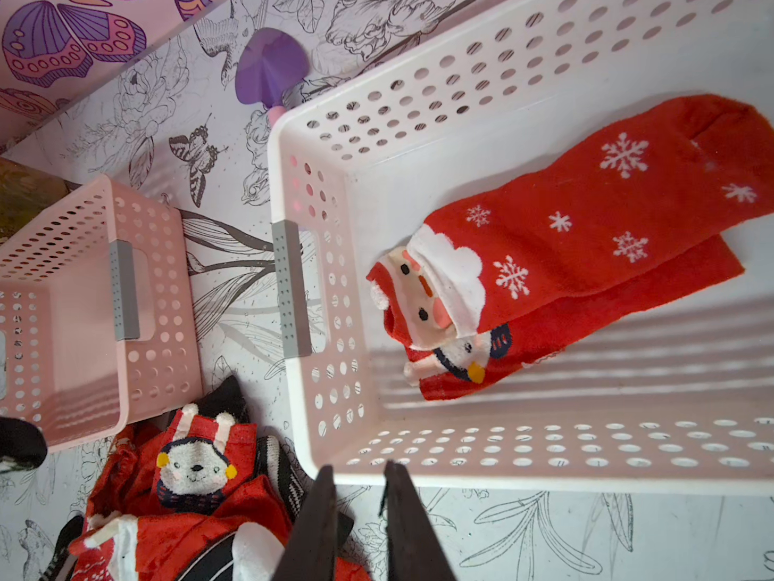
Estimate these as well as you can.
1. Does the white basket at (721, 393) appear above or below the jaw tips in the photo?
above
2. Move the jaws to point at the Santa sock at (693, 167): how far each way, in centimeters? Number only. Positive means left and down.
[-16.2, -5.6]
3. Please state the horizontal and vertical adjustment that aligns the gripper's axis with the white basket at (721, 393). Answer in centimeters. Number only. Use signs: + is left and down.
[-18.8, 4.4]
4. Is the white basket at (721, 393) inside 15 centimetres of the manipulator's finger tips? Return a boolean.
false
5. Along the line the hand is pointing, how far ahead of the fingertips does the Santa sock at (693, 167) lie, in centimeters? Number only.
11.9
